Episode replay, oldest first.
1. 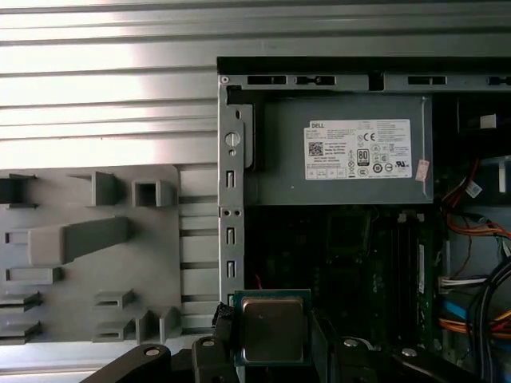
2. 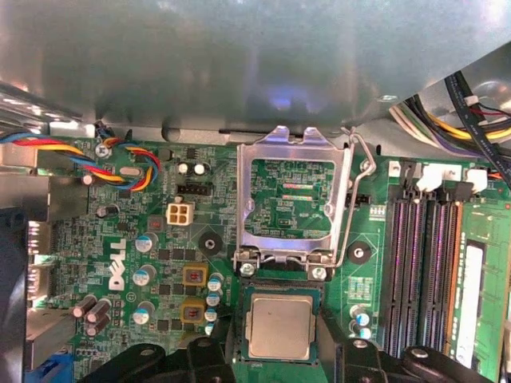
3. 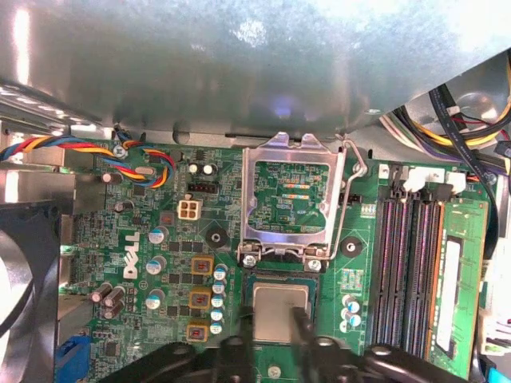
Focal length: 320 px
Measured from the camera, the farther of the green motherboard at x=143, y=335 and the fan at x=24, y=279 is the green motherboard.
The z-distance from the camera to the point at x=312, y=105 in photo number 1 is 23 centimetres.
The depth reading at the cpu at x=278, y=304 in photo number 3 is 17 centimetres.
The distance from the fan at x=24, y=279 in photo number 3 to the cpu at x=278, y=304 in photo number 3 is 11 centimetres.
